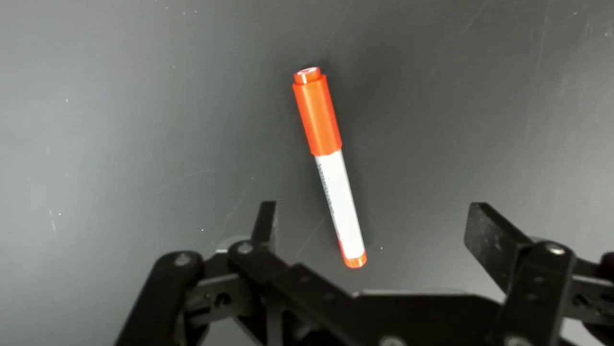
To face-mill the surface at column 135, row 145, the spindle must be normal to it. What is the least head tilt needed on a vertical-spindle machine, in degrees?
0
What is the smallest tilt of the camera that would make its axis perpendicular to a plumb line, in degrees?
64
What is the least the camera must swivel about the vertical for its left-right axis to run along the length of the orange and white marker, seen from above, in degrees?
75
